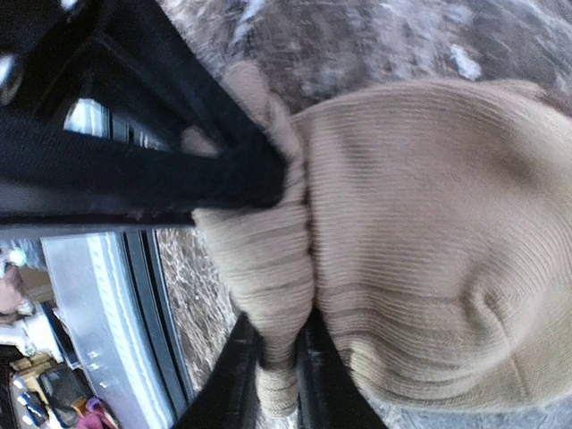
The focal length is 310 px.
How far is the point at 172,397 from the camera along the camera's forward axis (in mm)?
193

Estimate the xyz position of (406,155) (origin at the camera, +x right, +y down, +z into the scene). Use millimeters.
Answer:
(27, -13, 60)

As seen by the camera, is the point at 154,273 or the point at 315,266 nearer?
the point at 315,266

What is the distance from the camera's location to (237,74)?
74 millimetres

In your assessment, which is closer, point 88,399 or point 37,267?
point 88,399

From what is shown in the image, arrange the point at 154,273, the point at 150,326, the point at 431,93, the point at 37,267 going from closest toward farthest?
the point at 431,93, the point at 154,273, the point at 150,326, the point at 37,267

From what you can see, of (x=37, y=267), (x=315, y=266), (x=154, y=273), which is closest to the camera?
(x=315, y=266)

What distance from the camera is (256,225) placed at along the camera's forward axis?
70 millimetres

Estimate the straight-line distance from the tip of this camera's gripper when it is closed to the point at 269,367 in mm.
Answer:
13

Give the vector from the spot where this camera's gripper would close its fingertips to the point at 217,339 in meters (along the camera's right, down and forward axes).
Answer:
(-0.028, 0.027, 0.050)

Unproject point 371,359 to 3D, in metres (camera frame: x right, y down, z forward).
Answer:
(0.025, 0.039, 0.073)

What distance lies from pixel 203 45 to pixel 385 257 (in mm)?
97

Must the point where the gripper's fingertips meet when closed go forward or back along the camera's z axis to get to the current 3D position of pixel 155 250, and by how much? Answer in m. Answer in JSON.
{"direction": "forward", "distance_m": 0.070}

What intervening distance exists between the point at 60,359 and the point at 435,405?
0.98 meters

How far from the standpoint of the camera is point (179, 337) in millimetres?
157

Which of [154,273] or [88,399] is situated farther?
[88,399]

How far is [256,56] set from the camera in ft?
0.28

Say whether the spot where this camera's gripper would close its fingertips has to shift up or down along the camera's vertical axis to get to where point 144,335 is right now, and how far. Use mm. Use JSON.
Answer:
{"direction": "down", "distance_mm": 56}

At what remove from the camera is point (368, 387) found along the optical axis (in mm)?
75

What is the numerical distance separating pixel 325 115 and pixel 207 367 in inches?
5.39

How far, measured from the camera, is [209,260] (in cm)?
12.2

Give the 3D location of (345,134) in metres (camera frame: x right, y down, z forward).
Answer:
(0.016, -0.018, 0.067)

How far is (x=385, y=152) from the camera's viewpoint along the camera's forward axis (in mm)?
63

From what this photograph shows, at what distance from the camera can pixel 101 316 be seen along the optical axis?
25.3cm

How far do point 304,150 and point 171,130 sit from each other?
0.112ft

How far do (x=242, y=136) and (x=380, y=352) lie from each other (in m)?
0.06

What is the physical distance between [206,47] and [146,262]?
0.12 m
